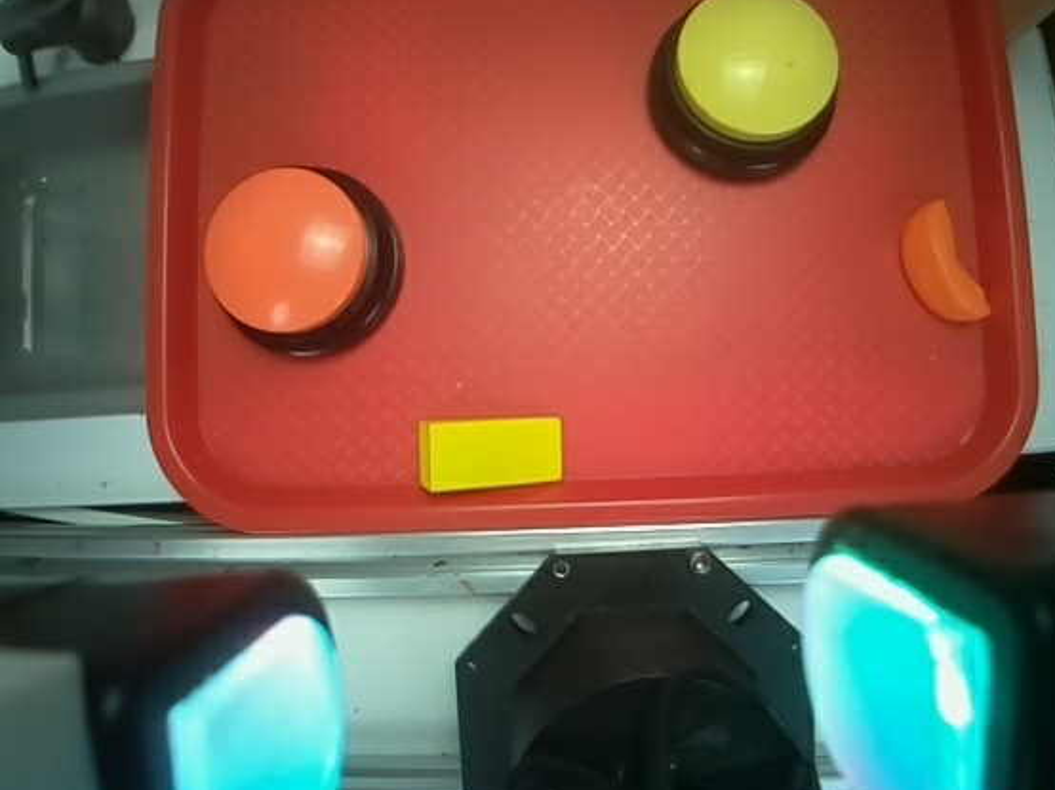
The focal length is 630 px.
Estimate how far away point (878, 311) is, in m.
0.29
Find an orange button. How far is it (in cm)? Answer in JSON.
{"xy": [292, 252], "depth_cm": 25.3}
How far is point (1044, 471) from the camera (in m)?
0.30
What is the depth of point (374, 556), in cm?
28.2
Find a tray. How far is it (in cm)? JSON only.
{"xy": [572, 299], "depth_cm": 28.8}
